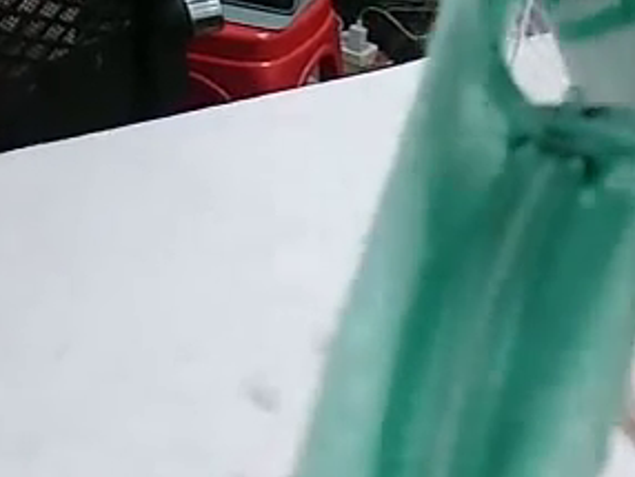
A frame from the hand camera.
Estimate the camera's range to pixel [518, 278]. Its depth is about 10.0 cm.
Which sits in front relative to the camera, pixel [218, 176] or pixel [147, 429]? I'd say pixel [147, 429].
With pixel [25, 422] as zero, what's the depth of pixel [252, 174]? It's 13.4 cm deeper.
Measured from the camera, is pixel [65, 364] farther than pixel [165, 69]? no
